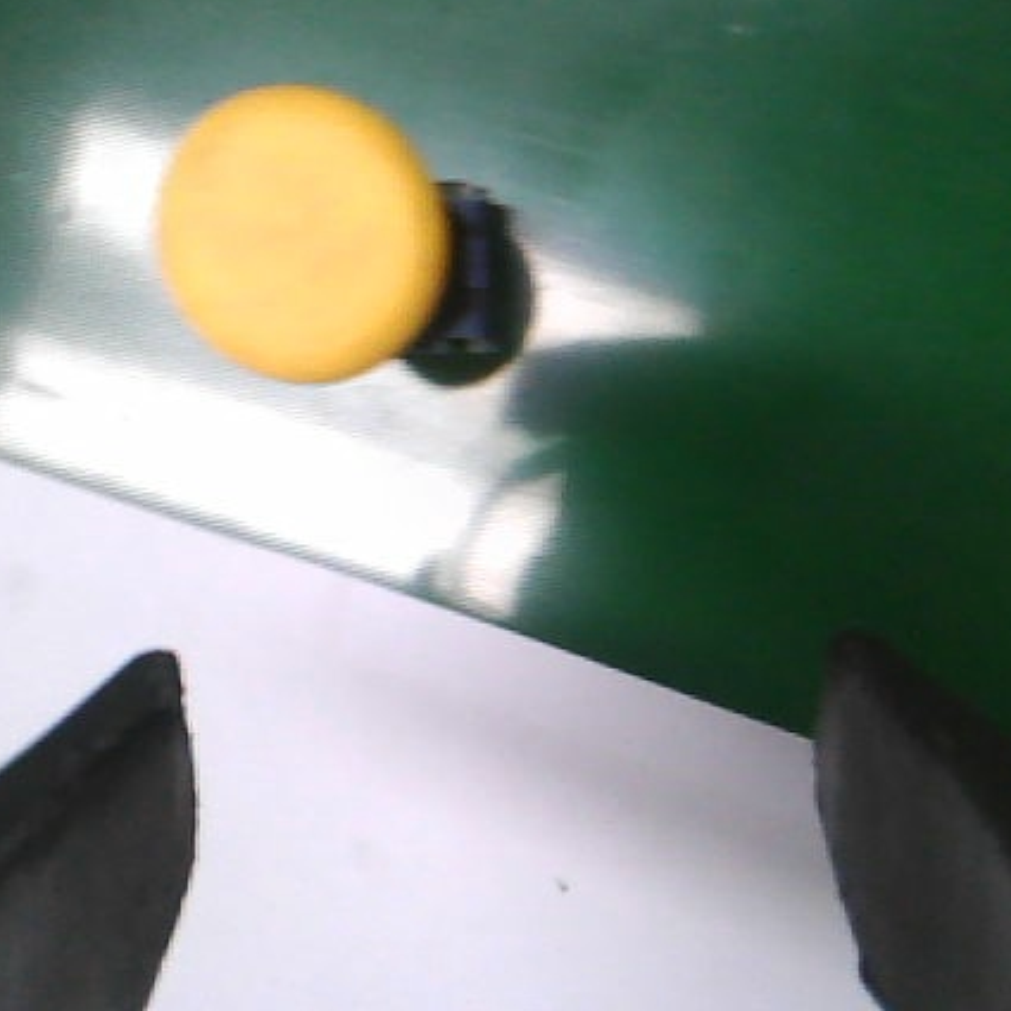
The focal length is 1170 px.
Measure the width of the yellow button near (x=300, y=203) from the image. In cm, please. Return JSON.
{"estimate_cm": 3.6}
